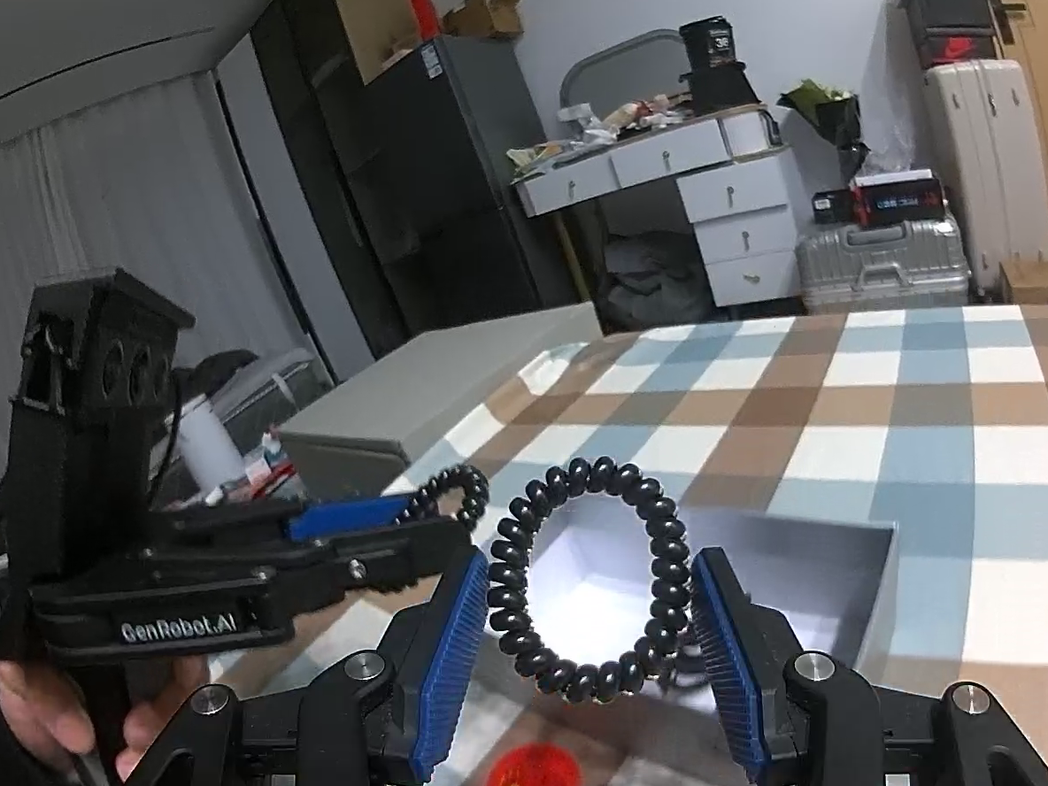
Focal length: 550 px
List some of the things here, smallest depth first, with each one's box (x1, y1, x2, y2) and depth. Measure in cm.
- gray storage box: [278, 304, 602, 499]; 57.5 cm
- white bottle: [178, 396, 245, 490]; 102.6 cm
- silver suitcase: [798, 215, 971, 313]; 117.1 cm
- white desk: [517, 109, 813, 307]; 157.7 cm

